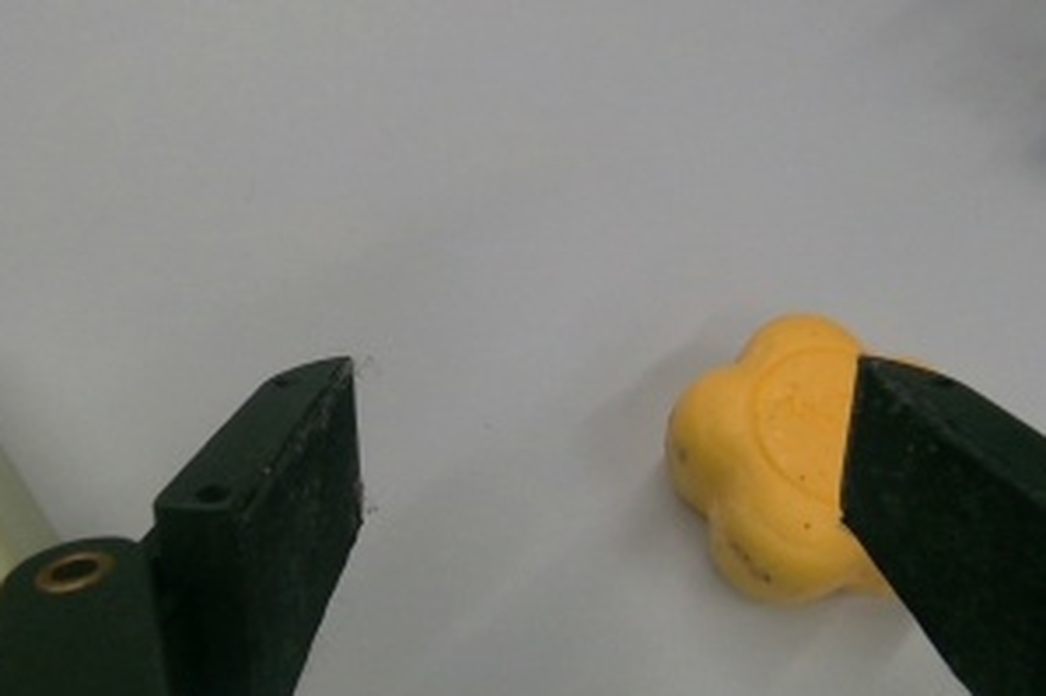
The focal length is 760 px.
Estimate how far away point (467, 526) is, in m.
0.18
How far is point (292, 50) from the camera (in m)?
0.28
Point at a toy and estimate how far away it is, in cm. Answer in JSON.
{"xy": [760, 459], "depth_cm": 15.6}
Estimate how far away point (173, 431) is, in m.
0.19
